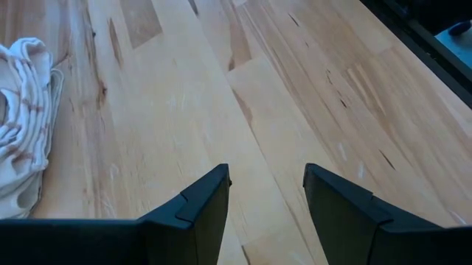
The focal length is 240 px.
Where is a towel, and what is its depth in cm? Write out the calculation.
Location: (32, 82)
Edges: (31, 37), (31, 210)
Size in the image = 210 - 37 = 173 px
True size ~ 19.7 cm
Depth = focal length * true size / size in the image = 240 * 19.7 / 173 = 27.3 cm
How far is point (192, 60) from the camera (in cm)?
26.4
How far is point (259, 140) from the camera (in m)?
0.21
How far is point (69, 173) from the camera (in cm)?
25.9
